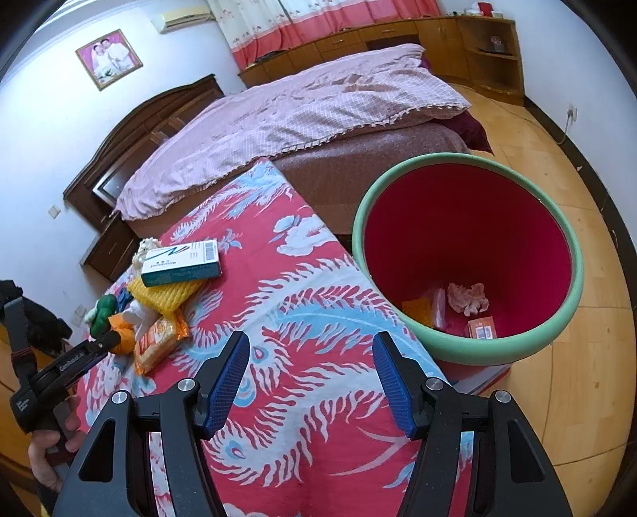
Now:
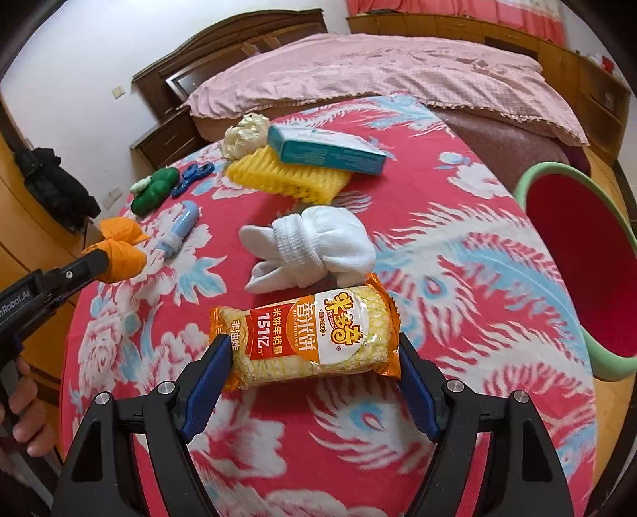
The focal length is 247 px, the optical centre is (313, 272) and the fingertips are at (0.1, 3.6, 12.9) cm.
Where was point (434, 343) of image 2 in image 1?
[263, 395]
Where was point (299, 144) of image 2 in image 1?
[150, 274]
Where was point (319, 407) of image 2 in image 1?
[210, 448]
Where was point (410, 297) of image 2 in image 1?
[246, 365]
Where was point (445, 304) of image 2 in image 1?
[267, 364]
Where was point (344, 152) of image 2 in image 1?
[182, 270]
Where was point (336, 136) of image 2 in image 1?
[185, 252]
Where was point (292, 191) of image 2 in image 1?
[158, 309]
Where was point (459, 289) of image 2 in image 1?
[276, 349]
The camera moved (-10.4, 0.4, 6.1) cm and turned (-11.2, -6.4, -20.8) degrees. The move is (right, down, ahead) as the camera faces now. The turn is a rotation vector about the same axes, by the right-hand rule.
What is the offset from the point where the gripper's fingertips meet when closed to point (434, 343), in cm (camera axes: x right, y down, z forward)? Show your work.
Same point in image 1: (263, 395)
Lens distortion: too large to triangulate
Depth ≈ 11.3 cm
Right of the camera ≈ 6.3 cm
Down from the camera ≈ 3.7 cm
From the fingertips = (right, down, depth) - fingertips = (6.3, 3.7, 11.3) - (0.1, 3.6, 12.9) = (6.2, 0.1, -1.6) cm
If I closed now, would that point be between the fingertips? no
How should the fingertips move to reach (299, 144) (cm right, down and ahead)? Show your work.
Same point in image 1: (150, 274)
Lens distortion: too large to triangulate
Depth ≈ 16.2 cm
Right of the camera ≈ -1.0 cm
Down from the camera ≈ -9.3 cm
From the fingertips = (right, down, depth) - fingertips = (-1.0, -9.3, 16.2) - (0.1, 3.6, 12.9) = (-1.1, -12.9, 3.3) cm
If I closed now, would that point be between the fingertips? no
